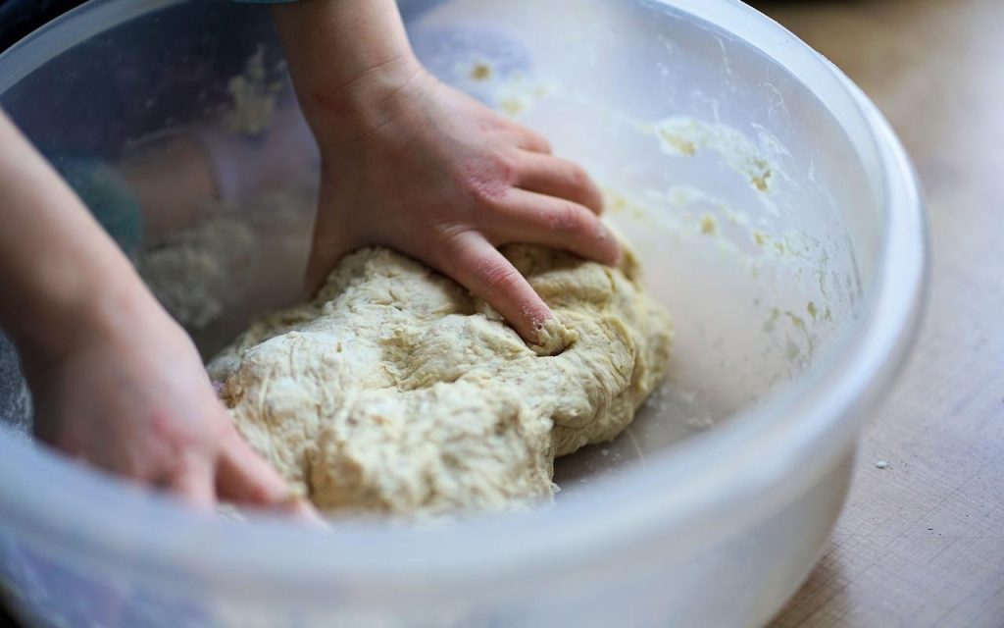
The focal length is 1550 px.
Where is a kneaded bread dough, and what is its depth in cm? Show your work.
Position in the image: (441, 382)
Edge pixels: (232, 410), (666, 349)
Span in the image = √((666 - 232)² + (410 - 349)²) = 438 px
Actual span ≈ 18.5 cm
Distance from the camera = focal length × actual span / span in the image = 1550 × 18.5 / 438 = 65.5 cm
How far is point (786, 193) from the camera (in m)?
0.729
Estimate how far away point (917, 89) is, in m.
0.936
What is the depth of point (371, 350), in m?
0.665
